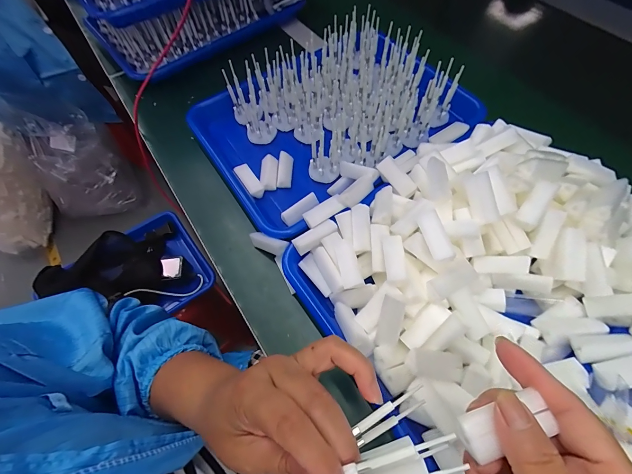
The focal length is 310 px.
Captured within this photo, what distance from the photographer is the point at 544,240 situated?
0.905 ft

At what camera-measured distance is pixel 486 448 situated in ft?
0.488

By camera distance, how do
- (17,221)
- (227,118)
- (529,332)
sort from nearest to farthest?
(529,332) → (227,118) → (17,221)

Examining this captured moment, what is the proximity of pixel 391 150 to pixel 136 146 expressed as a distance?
1.077 meters

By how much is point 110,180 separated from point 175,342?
104.3 centimetres

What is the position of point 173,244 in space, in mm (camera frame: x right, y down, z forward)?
(-338, 17, 733)

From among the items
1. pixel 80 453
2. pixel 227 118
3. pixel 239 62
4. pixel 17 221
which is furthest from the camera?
pixel 17 221

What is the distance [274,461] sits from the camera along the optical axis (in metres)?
0.175

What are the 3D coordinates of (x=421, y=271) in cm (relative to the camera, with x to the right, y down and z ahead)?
(9.8, 3.2, 28.6)

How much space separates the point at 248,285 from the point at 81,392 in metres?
0.157

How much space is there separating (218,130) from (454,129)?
302 millimetres

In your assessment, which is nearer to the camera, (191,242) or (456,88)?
(456,88)

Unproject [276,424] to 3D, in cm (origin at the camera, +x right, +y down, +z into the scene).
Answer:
(-2.0, 9.6, 15.7)

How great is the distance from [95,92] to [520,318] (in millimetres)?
1236

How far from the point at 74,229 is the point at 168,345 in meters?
1.203

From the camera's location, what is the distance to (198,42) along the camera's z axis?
49.0 cm

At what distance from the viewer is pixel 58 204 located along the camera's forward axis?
111.2 cm

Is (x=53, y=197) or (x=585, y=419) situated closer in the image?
(x=585, y=419)

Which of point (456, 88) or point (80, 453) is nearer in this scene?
point (80, 453)

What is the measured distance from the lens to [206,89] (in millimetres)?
477

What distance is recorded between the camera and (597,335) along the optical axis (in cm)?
25.7

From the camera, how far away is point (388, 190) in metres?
0.326

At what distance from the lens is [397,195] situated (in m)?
0.329
